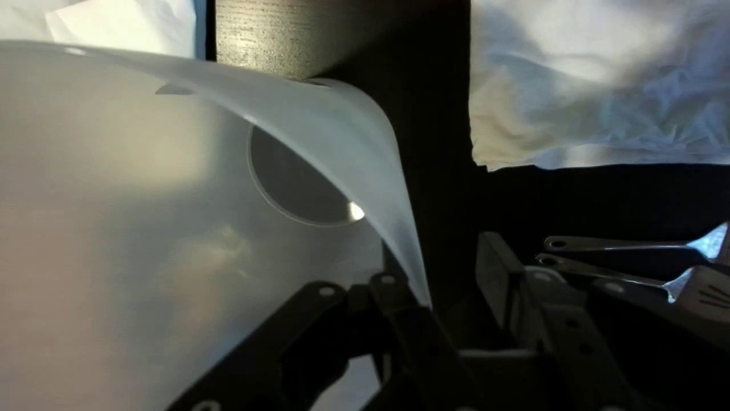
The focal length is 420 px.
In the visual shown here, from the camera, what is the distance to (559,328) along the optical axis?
9.5 centimetres

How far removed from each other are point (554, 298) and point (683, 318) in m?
0.03

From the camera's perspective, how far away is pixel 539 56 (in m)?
0.38

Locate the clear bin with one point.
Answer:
(114, 228)

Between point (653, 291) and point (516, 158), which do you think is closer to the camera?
point (516, 158)

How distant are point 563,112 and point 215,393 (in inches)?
15.20

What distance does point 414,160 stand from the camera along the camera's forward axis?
0.44m

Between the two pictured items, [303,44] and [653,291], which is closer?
[303,44]

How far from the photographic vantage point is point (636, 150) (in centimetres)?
40.4

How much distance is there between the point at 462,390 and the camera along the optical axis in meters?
0.07

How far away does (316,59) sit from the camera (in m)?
0.41

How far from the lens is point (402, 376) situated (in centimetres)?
8.8

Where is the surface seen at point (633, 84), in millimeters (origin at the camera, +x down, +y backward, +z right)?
(-112, -383, 243)

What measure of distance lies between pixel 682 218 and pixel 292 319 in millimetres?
498

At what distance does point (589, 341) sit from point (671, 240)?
0.47m

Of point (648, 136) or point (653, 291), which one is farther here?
point (653, 291)

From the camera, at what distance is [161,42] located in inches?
14.97

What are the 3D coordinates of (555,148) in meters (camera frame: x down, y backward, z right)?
(-0.054, -0.383, 0.172)
